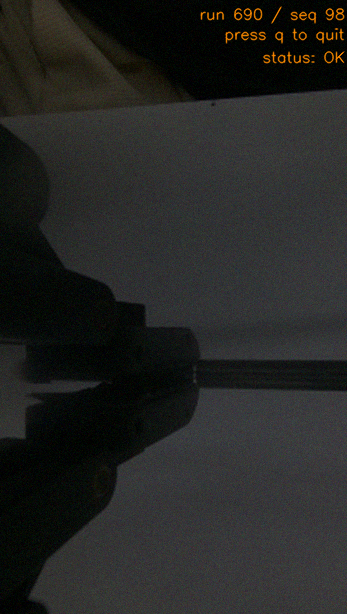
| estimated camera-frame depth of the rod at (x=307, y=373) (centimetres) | 7.6 |
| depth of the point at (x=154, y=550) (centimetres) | 15.7 |
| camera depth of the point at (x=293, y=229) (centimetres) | 17.6 |
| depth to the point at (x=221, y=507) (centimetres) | 15.8 |
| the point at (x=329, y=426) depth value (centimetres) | 16.1 |
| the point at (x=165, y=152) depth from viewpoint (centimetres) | 18.4 |
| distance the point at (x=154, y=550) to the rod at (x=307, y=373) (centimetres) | 12.4 |
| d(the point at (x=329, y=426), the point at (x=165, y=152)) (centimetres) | 14.0 |
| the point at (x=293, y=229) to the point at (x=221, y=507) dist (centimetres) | 12.3 |
